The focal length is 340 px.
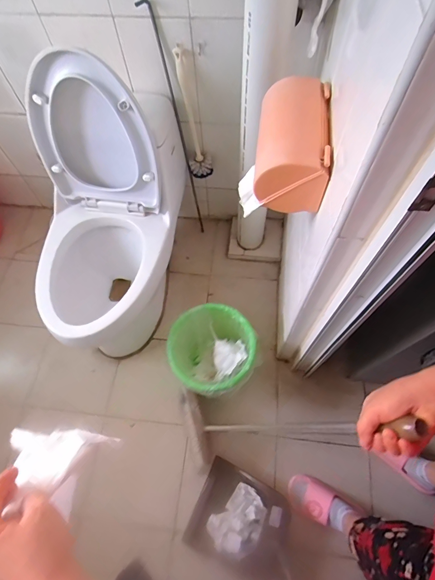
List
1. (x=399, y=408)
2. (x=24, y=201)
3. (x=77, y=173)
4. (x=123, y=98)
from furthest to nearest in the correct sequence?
(x=24, y=201) > (x=77, y=173) > (x=123, y=98) > (x=399, y=408)

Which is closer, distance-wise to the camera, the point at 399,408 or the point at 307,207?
the point at 399,408

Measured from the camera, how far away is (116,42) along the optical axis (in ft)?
3.10

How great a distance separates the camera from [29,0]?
34.74 inches

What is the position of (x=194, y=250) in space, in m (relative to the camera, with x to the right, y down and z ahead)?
(-0.101, -0.172, 1.477)

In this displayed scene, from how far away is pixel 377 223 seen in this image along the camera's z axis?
521 mm

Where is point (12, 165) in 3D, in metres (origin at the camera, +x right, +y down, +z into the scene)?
(-0.814, -0.493, 1.346)

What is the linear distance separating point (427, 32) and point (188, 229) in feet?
4.10

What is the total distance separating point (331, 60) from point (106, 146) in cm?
61.1

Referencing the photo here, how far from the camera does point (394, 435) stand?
40.2 cm

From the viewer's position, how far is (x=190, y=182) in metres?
1.31

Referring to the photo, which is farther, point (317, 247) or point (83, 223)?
point (83, 223)

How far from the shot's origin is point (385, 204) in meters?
0.48

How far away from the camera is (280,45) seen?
2.410 feet

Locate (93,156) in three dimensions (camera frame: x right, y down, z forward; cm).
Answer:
(-36.3, -39.1, 99.5)

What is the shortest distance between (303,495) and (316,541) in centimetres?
11.9

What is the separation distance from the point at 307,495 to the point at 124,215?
1045mm

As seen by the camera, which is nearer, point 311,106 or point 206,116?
point 311,106

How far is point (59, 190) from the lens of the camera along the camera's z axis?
3.538ft

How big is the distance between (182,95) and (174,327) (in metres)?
0.71

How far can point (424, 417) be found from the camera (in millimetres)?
401

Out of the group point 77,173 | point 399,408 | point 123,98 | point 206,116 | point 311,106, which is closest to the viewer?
point 399,408

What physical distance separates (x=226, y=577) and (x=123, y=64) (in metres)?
1.48
